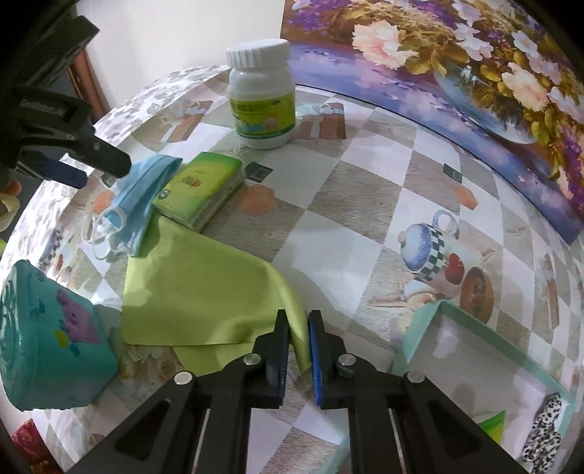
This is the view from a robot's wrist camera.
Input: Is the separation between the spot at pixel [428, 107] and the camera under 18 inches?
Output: yes
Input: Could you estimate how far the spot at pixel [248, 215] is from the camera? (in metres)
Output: Somewhere near 0.163 metres.
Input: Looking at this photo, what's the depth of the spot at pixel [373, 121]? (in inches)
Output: Estimated at 8.8 inches.
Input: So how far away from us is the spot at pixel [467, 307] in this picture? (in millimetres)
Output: About 131 millimetres from the camera.
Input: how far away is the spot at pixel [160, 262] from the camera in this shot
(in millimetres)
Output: I'd estimate 137 millimetres.
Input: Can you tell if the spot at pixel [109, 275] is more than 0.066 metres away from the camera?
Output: yes
